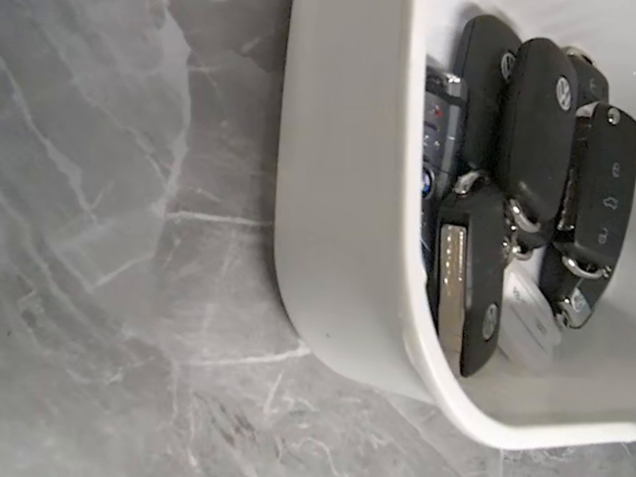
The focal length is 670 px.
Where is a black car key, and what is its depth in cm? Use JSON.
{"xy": [487, 50], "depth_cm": 26.1}
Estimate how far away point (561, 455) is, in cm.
31.1
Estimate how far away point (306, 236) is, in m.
0.183
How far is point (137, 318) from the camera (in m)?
0.175
